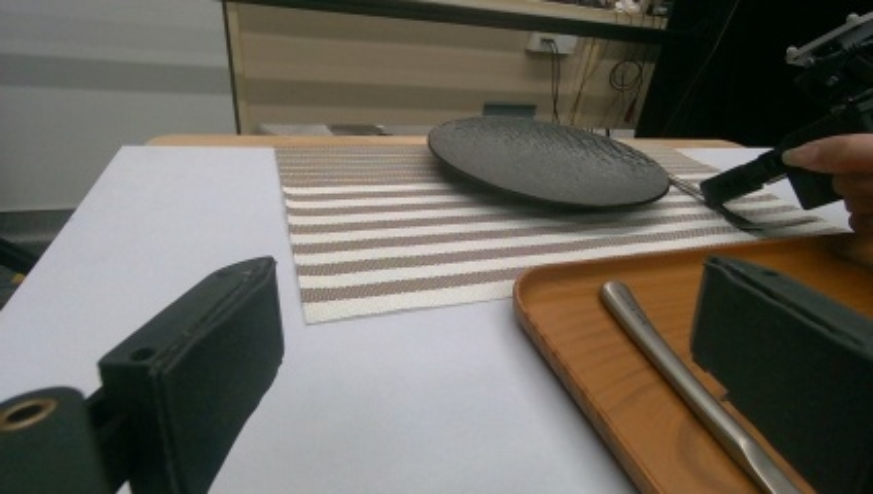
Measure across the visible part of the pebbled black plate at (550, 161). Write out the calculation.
Real size ≈ 20.1 cm
Opposite edges: (429, 135), (668, 188)
Size in pixels = √((668 - 429)² + (188 - 135)²) = 245 px
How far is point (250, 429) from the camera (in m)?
0.157
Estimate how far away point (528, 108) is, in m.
1.632
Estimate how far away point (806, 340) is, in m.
0.065
